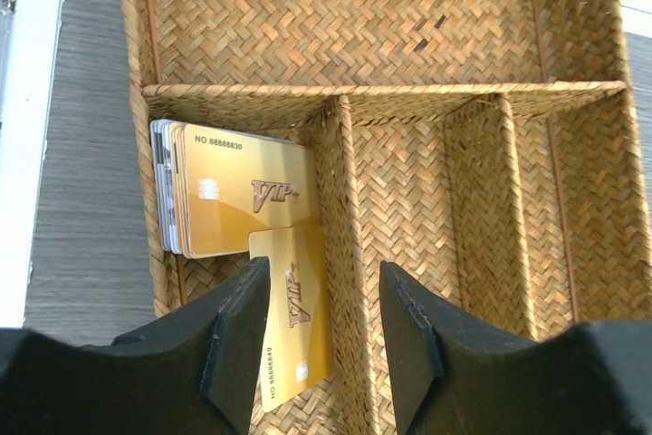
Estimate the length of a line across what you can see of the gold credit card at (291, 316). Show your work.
Real span ≈ 8.4 cm
Endpoints: (285, 229), (298, 392)
Span in pixels = sqrt((298 - 285)^2 + (392 - 229)^2) = 164 px
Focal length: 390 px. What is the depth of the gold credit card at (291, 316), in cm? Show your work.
Depth = focal length * real span / span in pixels = 390 * 8.4 / 164 = 20.0 cm
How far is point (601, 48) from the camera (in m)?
0.223
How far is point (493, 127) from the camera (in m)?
0.200
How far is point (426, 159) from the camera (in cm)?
24.4
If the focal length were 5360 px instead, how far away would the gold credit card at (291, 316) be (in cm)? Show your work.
Depth = focal length * real span / span in pixels = 5360 * 8.4 / 164 = 274.5 cm
